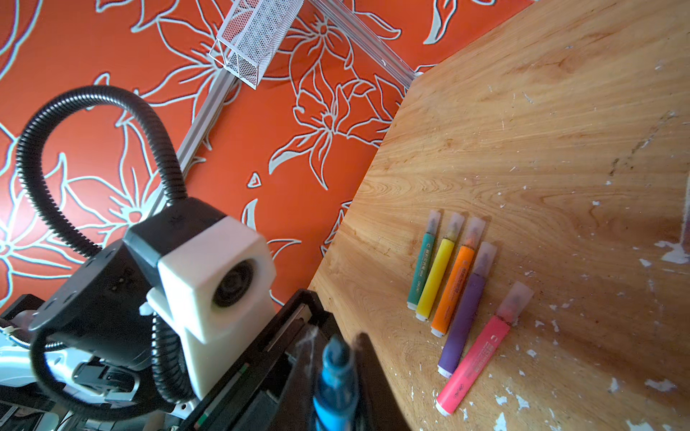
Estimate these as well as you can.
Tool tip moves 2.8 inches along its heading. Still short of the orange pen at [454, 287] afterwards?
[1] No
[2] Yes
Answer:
2
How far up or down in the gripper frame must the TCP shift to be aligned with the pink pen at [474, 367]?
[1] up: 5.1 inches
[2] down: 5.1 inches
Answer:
2
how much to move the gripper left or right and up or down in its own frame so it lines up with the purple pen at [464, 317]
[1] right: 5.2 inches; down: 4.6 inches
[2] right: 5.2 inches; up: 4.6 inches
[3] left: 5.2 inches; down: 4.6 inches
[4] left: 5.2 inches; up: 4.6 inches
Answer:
1
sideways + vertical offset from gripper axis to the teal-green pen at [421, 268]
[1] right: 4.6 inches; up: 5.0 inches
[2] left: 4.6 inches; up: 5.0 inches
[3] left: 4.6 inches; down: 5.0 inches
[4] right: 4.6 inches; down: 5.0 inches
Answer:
4
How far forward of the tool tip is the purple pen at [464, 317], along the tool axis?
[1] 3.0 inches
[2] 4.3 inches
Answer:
2
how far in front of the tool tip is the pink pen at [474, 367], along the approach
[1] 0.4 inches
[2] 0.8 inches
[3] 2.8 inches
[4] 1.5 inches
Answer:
3
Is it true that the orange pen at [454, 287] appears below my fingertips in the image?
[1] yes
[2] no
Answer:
2
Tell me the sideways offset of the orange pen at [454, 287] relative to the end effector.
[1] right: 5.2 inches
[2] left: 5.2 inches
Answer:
1
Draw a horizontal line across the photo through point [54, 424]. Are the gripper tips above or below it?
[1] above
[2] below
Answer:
1
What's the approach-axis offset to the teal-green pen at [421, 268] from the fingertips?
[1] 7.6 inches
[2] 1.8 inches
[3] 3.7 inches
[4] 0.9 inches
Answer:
1
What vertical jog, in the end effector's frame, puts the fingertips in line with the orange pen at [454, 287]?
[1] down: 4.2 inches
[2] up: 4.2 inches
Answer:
1
